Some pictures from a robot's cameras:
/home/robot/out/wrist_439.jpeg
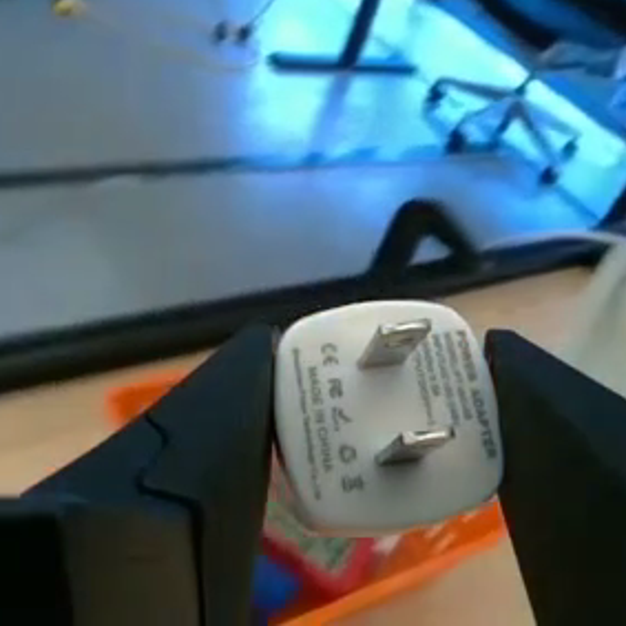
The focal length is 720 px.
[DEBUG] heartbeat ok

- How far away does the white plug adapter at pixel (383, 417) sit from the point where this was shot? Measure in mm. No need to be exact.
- Looks like 91 mm.
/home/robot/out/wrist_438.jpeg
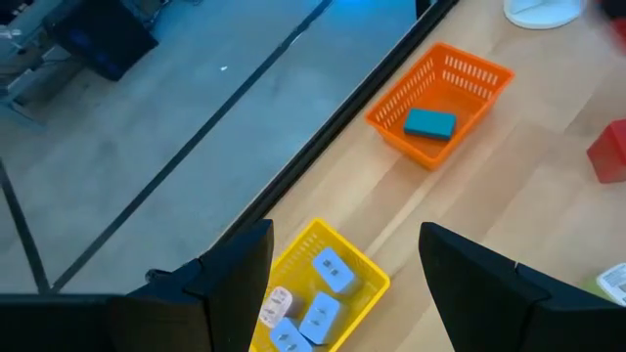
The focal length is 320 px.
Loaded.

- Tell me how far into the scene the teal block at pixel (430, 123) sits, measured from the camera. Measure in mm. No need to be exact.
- 417 mm or so.
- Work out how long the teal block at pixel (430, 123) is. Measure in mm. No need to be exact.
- 63 mm end to end.
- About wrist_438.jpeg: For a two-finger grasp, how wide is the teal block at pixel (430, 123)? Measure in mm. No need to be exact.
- roughly 35 mm
